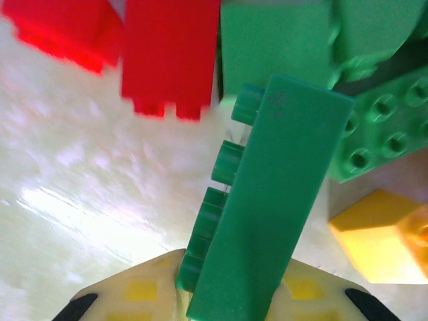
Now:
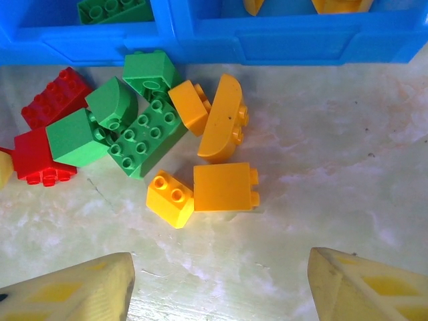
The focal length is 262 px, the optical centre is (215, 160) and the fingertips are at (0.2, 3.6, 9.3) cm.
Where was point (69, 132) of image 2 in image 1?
[281, 47]
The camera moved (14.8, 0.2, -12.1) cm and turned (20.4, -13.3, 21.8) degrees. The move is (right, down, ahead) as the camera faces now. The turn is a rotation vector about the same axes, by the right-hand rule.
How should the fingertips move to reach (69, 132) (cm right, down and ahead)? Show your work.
Match in image 1: (281, 47)
Lens distortion: small
Without the rotation = (281, 47) rotated by (-20.4, 13.3, -21.8) degrees = (310, 114)
Disparity in x = 310 − 69 = 241 px
Pixels from centre = 310 − 215 = 95 px
Depth = (focal length × move right − pixels from centre × move ahead) / disparity = (262 × 14.8 − 95 × (-12.1)) / 241 = (3877.6 − (-1149.5)) / 241 = 5027.1 / 241 = 20.9 cm
Right of the camera ≈ -11.9 cm
Down from the camera ≈ -2.3 cm
Offset = (right, down, depth) − fingertips = (-11.9, -2.3, 20.9) − (0.2, 3.6, 9.3) = (-12.1, -5.9, 11.6) cm
Between the fingers? no
